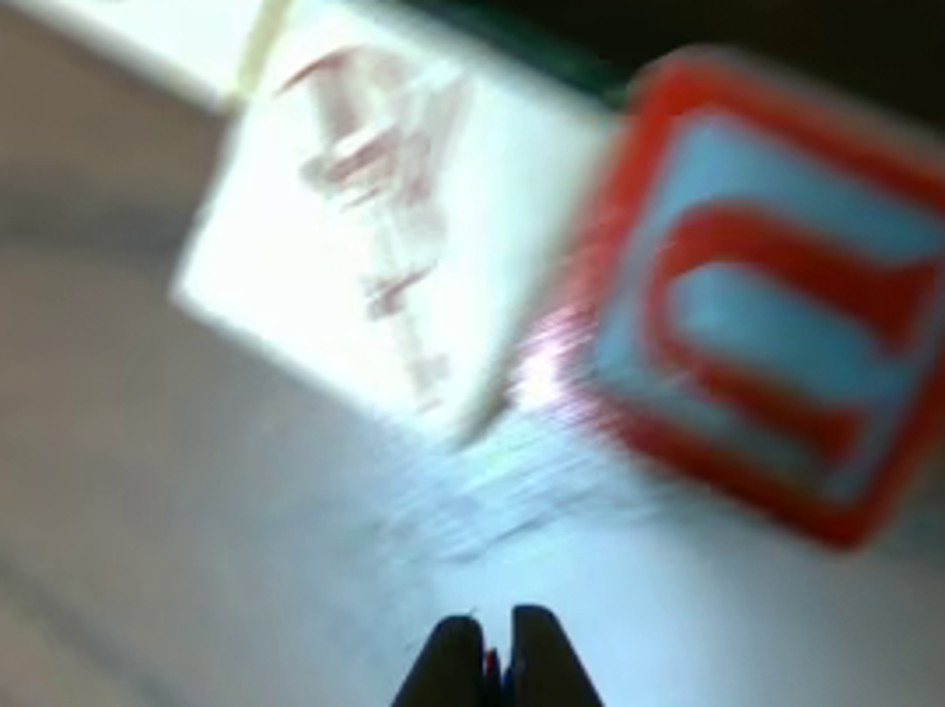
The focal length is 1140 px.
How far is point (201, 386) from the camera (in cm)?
13.6
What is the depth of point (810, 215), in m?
0.080
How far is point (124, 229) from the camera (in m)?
0.135
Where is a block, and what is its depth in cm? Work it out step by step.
Location: (365, 225)
Edge pixels: (307, 375), (472, 35)
Apparent span = √((472 - 307)² + (375 - 35)²) = 378 px
Physical span ≈ 3.1 cm
Depth = focal length · physical span / apparent span = 1140 · 3.1 / 378 = 9.3 cm
